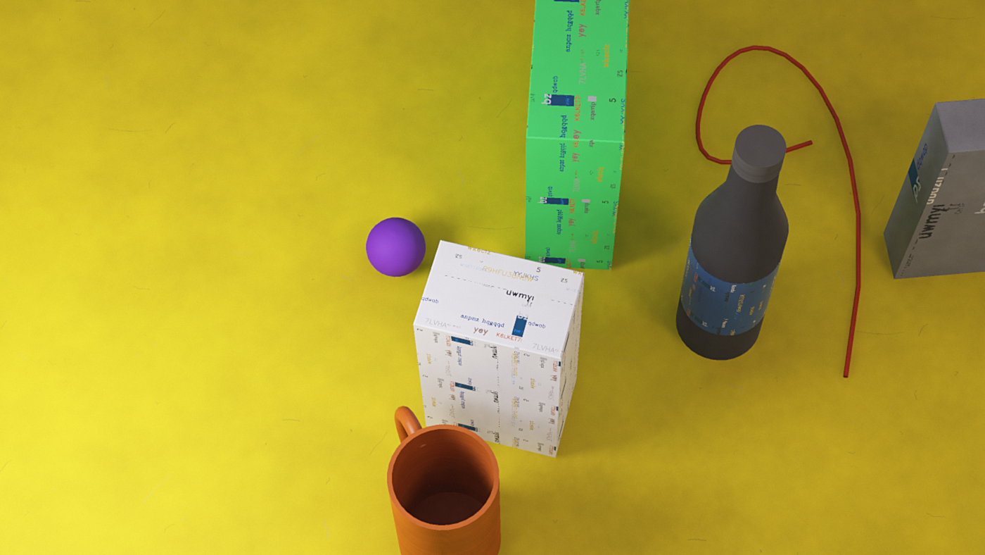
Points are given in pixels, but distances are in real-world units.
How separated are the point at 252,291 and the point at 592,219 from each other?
0.832ft

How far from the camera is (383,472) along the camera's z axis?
1113mm

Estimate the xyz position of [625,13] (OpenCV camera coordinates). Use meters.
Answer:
(0.088, -0.175, 1.082)

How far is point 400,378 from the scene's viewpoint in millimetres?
1146

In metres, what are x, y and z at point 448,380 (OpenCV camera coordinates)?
(-0.028, 0.066, 1.050)

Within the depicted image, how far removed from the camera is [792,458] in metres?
1.114

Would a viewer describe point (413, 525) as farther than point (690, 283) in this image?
No

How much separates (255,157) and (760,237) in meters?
0.414

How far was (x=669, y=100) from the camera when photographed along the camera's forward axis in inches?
49.36

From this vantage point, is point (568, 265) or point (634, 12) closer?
point (568, 265)

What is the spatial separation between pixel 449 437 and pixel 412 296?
0.603 feet

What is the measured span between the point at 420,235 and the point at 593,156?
16.8 centimetres

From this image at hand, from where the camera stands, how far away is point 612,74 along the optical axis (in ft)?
3.474

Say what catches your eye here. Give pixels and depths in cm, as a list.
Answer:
- box [575,131]: 103.9 cm
- mug [443,490]: 109.8 cm

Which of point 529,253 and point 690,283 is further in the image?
point 529,253

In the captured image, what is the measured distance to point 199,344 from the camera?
116.1cm

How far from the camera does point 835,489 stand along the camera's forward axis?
43.44 inches

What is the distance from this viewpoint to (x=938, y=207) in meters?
1.089
